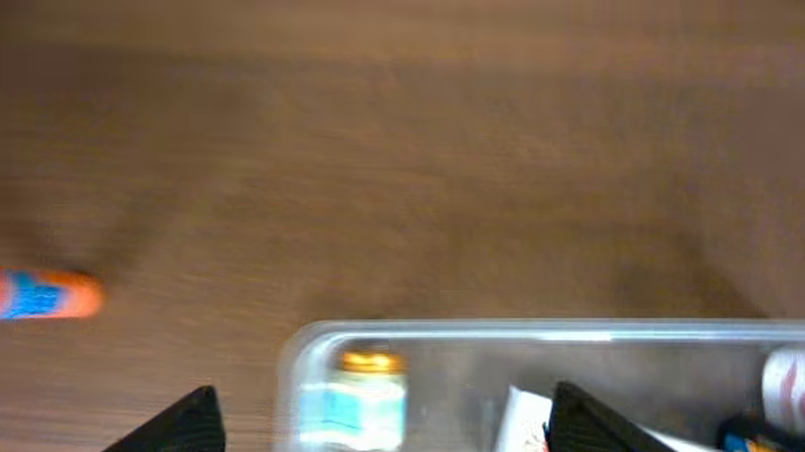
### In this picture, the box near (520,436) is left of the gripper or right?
Right for the box near (520,436).

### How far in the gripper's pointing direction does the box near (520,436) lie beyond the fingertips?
Approx. 10.7 cm.

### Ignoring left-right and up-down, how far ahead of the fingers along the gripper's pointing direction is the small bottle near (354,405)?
Looks like 10.5 cm.

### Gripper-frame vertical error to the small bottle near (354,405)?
Go 10.5 cm down.

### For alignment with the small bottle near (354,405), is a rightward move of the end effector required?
No

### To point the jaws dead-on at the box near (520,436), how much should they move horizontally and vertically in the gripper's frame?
Move 7.2 cm right and 13.0 cm down.

